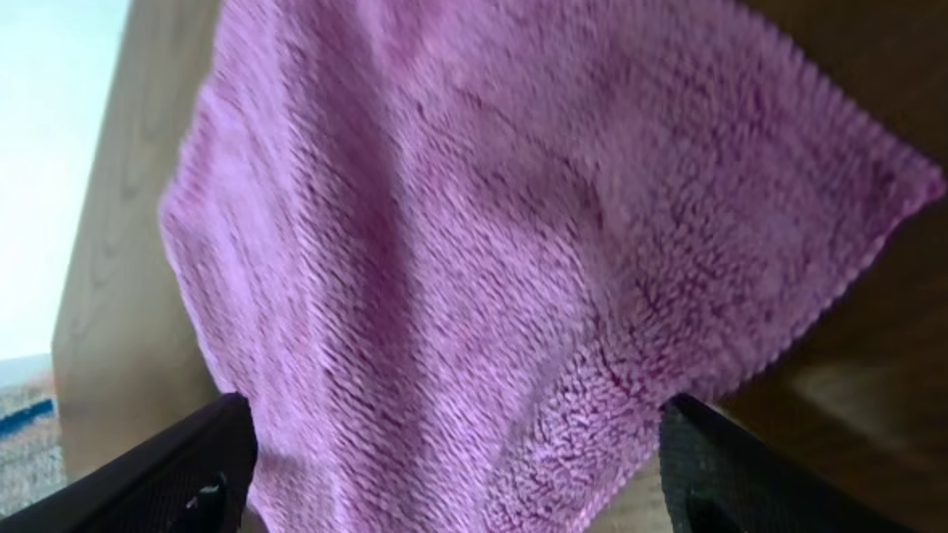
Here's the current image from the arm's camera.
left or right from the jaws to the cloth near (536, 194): Right
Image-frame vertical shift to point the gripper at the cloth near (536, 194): Up
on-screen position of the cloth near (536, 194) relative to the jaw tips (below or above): Above
